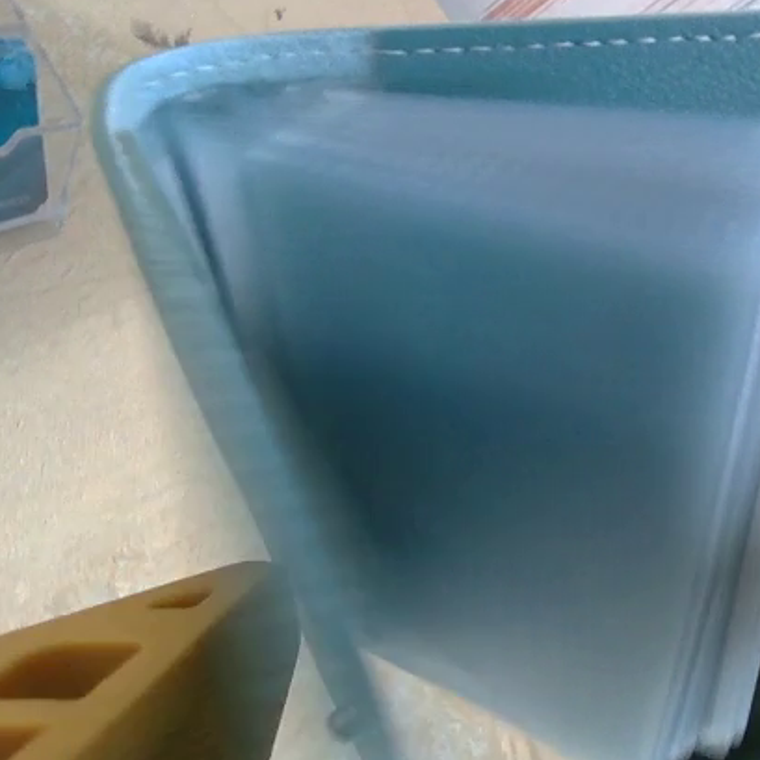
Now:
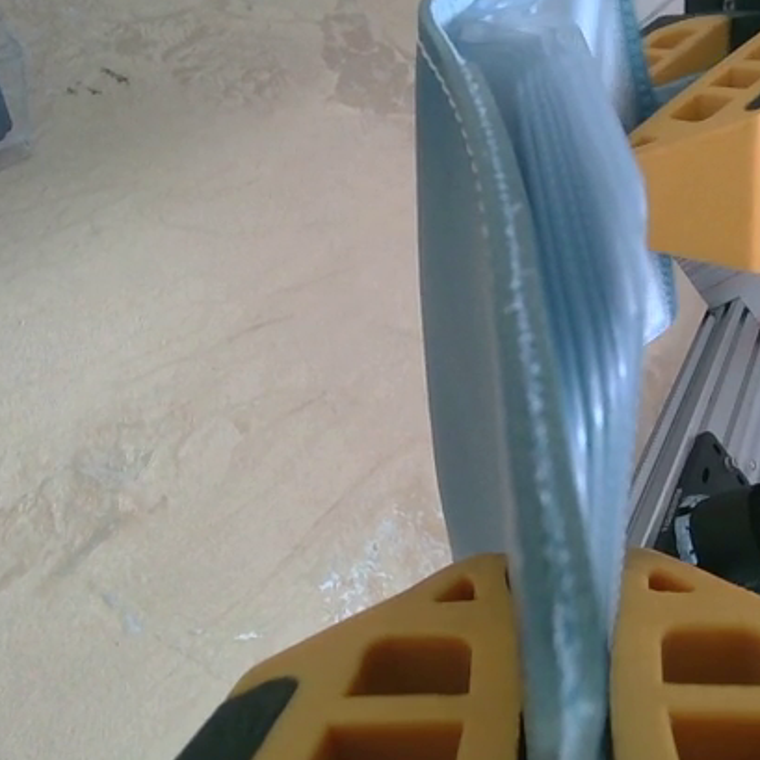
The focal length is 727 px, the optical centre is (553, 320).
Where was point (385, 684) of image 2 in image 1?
on the gripper
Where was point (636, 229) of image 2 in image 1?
moved
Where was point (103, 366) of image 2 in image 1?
[106, 482]
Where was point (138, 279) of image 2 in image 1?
[157, 381]
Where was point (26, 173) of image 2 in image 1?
[51, 251]
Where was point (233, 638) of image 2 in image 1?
out of view
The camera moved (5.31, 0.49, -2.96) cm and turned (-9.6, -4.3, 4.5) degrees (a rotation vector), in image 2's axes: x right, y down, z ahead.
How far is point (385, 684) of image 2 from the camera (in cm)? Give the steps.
Same point in image 1: it moves with the camera, so can't triangulate
Depth by eye ≈ 7.1 cm
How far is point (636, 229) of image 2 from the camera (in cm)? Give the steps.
Same point in image 1: it moved, so can't triangulate
Depth by eye ≈ 8.2 cm
